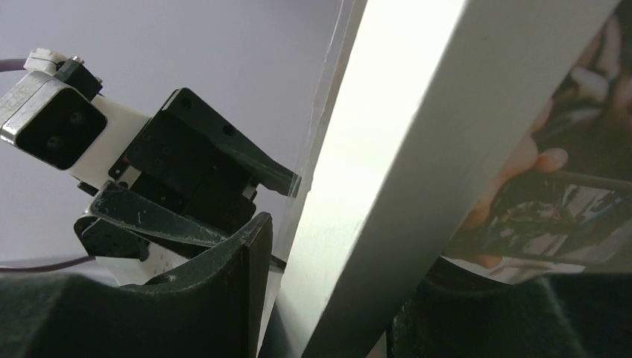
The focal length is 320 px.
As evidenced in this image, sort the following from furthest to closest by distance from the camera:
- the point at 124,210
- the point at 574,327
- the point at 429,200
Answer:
the point at 124,210
the point at 429,200
the point at 574,327

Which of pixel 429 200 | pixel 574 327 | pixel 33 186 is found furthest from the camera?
pixel 33 186

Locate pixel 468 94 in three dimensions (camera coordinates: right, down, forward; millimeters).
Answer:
(22, -14, 49)

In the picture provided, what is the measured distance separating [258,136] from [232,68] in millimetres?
139

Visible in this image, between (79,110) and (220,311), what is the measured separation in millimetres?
182

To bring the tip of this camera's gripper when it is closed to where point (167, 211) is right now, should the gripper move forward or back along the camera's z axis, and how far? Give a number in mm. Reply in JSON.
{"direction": "forward", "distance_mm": 45}

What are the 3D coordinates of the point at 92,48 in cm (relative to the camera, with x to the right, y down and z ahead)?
(-41.7, -24.7, 58.2)

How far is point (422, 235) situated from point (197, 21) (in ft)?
2.118

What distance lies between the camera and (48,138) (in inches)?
6.99

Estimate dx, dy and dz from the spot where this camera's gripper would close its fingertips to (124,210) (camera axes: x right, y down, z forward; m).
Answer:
(-0.115, 0.000, 0.040)

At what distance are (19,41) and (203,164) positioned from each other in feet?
1.997

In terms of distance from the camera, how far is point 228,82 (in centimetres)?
62.7

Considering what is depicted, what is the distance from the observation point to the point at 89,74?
0.624 feet

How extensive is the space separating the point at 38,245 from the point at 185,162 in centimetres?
63.8

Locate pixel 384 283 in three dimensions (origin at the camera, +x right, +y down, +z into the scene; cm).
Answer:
(1.4, 2.2, 7.2)

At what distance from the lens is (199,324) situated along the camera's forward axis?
0.061m

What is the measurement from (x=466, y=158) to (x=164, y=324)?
0.188 feet

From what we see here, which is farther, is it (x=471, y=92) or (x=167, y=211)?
(x=167, y=211)

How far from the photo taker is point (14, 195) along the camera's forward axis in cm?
59.3

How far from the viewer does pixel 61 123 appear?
181 mm

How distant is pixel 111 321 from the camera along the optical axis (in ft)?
0.135

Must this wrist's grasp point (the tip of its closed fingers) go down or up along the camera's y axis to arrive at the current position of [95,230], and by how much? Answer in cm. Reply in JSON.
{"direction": "down", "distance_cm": 2.7}

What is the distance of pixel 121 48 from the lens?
23.11 inches

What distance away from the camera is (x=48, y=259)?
0.647 m

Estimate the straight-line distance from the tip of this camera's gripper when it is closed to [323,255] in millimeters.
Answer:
75

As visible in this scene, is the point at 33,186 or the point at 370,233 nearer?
the point at 370,233
